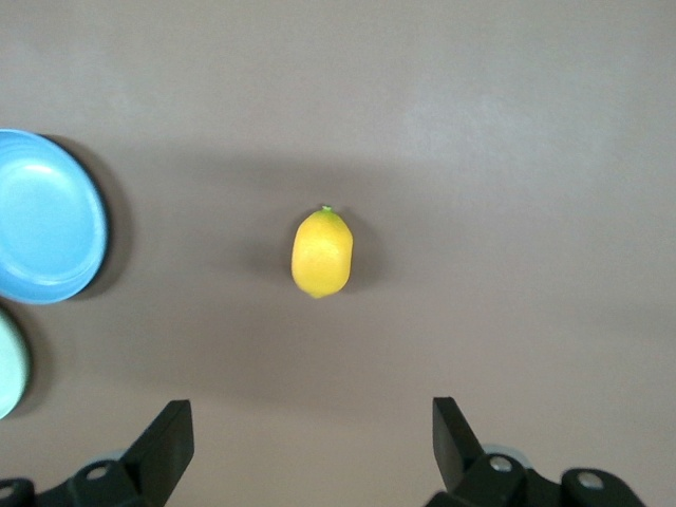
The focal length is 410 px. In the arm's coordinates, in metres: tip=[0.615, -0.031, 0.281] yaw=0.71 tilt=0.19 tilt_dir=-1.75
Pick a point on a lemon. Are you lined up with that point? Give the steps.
Lemon: at (322, 245)
Spot straight below the gripper: (366, 248)
Error right in the image ≈ -0.037 m
Error up in the image ≈ 0.016 m
Image right, in the arm's axes = (cos(yaw), sin(yaw)) = (cos(0.71), sin(0.71)) = (0.758, 0.652)
Image up, in the arm's axes = (-sin(yaw), cos(yaw)) = (-0.652, 0.758)
Move = error right × image right + error up × image up = -0.037 × (0.758, 0.652) + 0.016 × (-0.652, 0.758) = (-0.038, -0.012) m
New position = tip + move = (0.615, -0.031) + (-0.038, -0.012) = (0.577, -0.043) m
Distance to move = √((-0.038)² + (-0.012)²) = 0.040 m
Lined up (within 0.02 m)? 0.040 ≥ 0.02, so no
